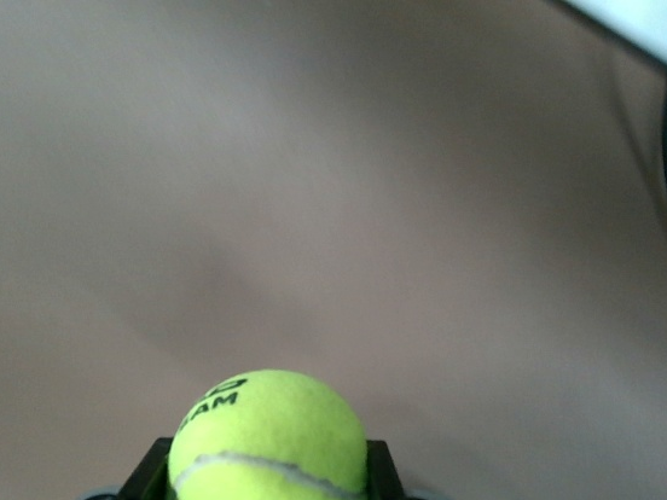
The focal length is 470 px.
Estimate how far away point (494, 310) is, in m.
0.261
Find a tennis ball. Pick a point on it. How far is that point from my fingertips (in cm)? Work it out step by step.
Where the fingertips would meet: at (274, 461), depth ≈ 16.4 cm
Tennis ball: at (268, 455), depth ≈ 12.1 cm
Forward = object depth − fingertip depth = 12.1 − 16.4 = -4.3 cm
Right of the fingertips ≈ 0.1 cm
Down from the fingertips ≈ -1.7 cm
Total distance = √(forward² + right² + down²) = √((-4.3)² + 0.1² + (-1.7)²) = 4.6 cm
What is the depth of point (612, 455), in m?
0.252
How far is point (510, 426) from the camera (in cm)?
26.1
